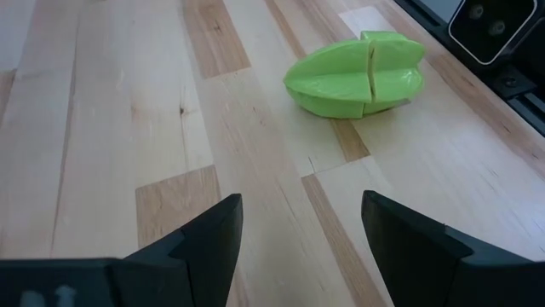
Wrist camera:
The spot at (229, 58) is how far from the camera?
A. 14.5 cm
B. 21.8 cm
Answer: B
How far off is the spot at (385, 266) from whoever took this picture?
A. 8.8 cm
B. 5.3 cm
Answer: A
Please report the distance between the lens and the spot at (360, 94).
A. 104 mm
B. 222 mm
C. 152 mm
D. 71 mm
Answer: C
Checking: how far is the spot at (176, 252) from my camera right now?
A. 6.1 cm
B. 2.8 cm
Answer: A
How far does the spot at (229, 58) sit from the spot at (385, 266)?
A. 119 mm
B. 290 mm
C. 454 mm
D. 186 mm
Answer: D
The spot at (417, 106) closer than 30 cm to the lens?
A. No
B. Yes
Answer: B
